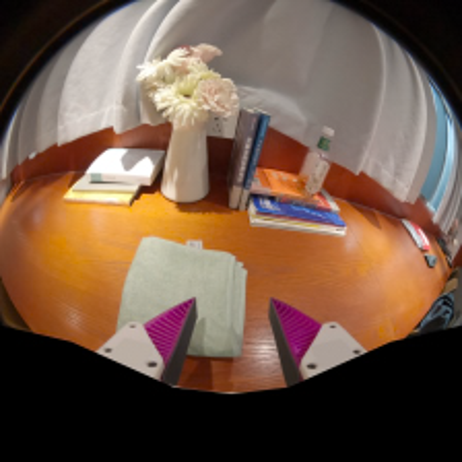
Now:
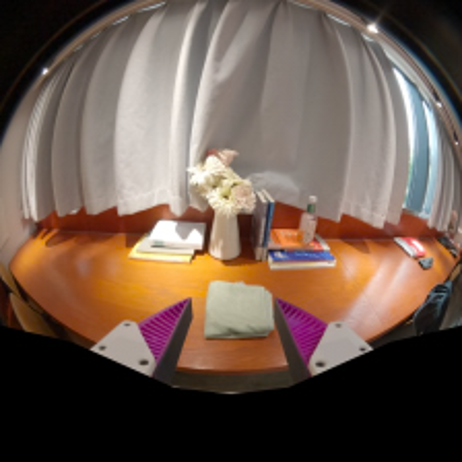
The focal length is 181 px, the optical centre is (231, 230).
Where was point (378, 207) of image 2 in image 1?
[403, 174]
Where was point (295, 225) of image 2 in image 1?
[295, 169]
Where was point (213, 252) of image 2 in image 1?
[165, 190]
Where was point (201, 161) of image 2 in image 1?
[160, 57]
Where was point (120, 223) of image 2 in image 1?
[69, 160]
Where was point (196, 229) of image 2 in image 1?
[149, 158]
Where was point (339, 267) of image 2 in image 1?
[349, 238]
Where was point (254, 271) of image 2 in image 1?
[225, 225]
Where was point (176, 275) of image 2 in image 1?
[105, 223]
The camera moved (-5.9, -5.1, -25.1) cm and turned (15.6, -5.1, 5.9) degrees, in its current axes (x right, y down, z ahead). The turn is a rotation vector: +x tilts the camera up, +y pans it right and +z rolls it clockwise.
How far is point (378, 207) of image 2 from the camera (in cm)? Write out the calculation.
Match in image 1: (403, 174)
Lens distortion: too large to triangulate
Estimated depth ≈ 61.4 cm
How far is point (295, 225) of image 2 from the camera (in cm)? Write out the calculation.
Match in image 1: (295, 169)
Lens distortion: too large to triangulate
Estimated depth ≈ 82.6 cm
